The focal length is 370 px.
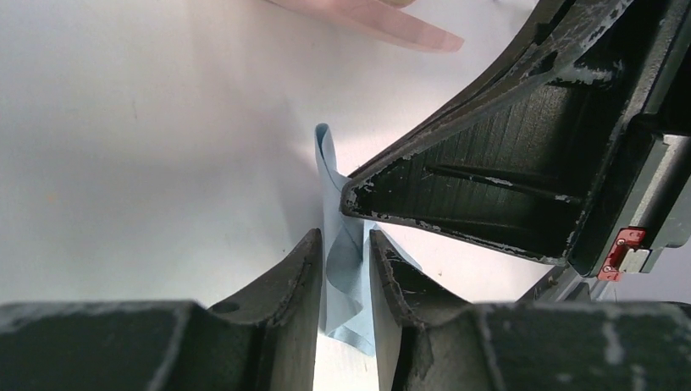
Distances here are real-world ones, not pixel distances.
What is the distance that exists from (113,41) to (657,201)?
0.189 m

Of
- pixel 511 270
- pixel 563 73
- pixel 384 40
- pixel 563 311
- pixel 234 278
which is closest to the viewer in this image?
pixel 563 311

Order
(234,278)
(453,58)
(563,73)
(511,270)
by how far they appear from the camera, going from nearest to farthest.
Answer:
(563,73)
(234,278)
(453,58)
(511,270)

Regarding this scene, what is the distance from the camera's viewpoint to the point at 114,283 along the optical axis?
0.429 ft

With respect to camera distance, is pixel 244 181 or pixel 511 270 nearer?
pixel 244 181

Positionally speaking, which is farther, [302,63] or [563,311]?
[302,63]

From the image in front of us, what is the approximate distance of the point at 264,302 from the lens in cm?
7.8

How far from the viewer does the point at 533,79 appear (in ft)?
0.348

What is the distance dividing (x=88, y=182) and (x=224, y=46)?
8.3 centimetres

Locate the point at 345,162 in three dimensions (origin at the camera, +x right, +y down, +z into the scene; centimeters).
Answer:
(0.0, -2.0, 21.7)

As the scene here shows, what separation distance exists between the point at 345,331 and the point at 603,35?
0.578 ft

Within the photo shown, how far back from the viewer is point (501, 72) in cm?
12.5

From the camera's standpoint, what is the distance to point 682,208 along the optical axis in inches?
3.96

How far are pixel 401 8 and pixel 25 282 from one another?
0.869ft

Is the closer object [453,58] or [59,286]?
[59,286]

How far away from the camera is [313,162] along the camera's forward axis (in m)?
0.200

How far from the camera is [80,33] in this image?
0.130 metres

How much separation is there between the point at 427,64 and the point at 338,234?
19.6 centimetres

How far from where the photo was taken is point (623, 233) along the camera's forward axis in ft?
0.351

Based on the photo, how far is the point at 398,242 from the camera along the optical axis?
0.804ft

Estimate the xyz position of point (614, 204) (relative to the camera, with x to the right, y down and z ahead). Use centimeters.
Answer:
(7.9, 0.3, 10.6)

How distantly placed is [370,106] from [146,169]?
14.1 cm

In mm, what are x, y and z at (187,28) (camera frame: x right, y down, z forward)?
(-68, -72, 157)
